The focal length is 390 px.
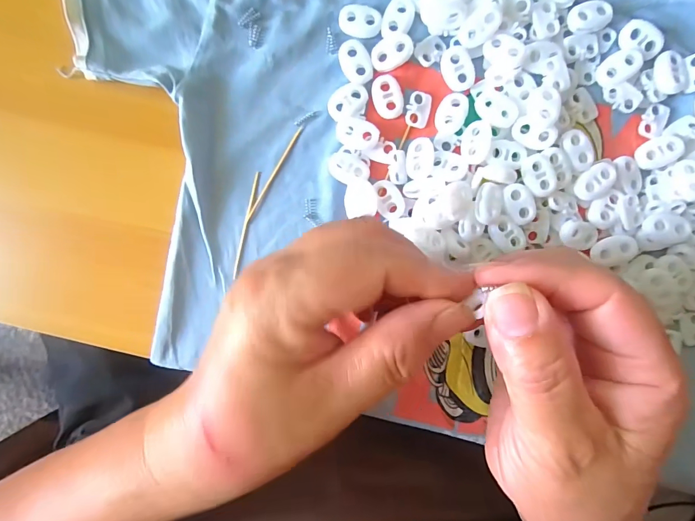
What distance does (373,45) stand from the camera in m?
0.206

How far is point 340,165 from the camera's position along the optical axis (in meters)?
0.209

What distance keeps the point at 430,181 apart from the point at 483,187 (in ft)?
0.090

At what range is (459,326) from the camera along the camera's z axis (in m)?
0.132

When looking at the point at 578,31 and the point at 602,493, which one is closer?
the point at 602,493

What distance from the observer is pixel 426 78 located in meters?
0.209

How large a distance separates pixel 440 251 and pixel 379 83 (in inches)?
3.73

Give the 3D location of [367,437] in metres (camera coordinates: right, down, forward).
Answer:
(0.012, 0.100, 0.219)

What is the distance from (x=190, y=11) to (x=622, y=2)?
0.230m

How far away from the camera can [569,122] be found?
8.19 inches

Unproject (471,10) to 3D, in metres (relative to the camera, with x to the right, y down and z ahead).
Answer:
(0.062, -0.126, 0.196)

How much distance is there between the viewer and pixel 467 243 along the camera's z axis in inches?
8.05

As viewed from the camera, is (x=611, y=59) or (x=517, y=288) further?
(x=611, y=59)

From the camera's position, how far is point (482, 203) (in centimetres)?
19.7

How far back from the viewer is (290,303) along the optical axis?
0.385 ft

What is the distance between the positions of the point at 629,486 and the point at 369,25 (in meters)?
0.227

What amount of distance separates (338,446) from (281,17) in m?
0.235

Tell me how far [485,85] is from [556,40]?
0.142 feet

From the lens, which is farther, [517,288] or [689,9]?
[689,9]

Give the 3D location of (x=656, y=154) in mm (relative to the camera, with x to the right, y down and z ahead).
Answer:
(162, -55, 204)

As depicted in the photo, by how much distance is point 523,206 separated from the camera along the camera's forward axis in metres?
0.202
